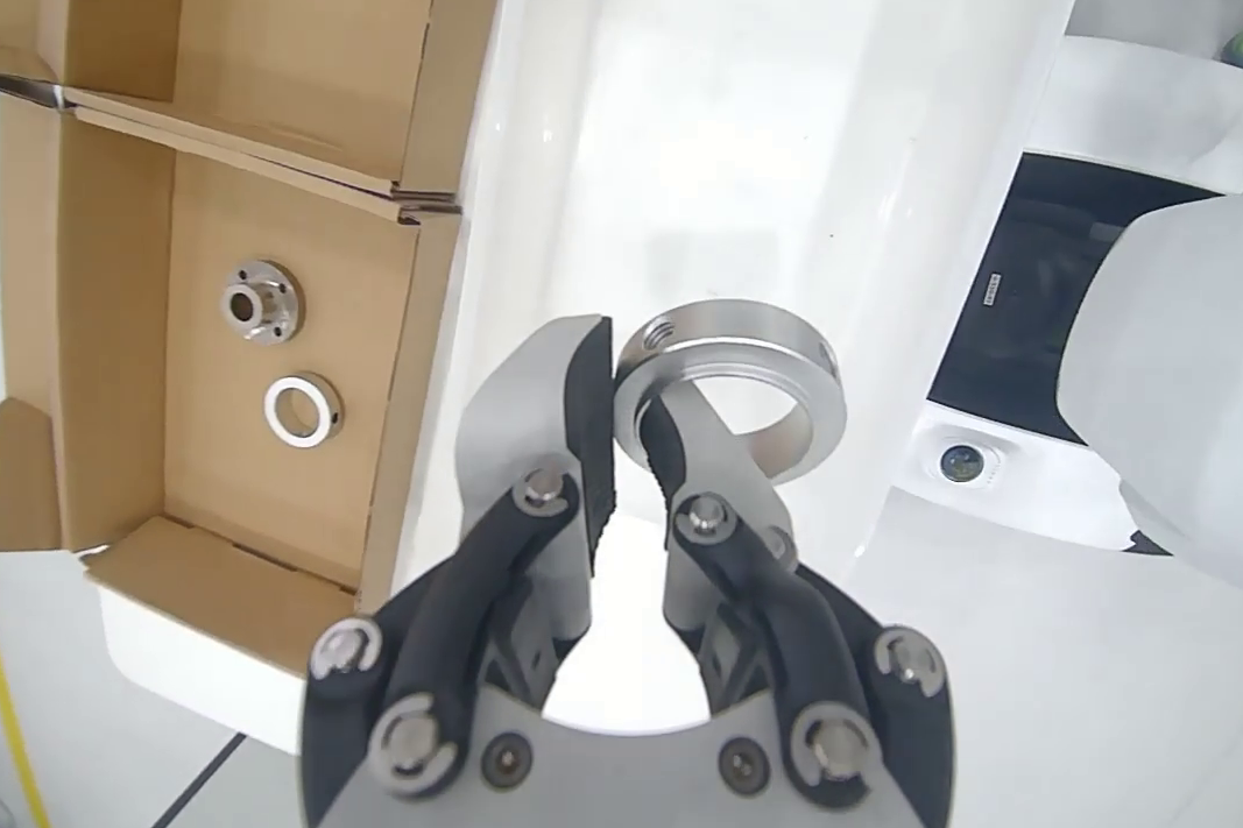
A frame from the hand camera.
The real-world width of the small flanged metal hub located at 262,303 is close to 48 millimetres.
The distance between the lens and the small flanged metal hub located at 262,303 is 345 millimetres.
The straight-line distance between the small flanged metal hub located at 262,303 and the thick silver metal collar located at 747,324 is 342 millimetres.
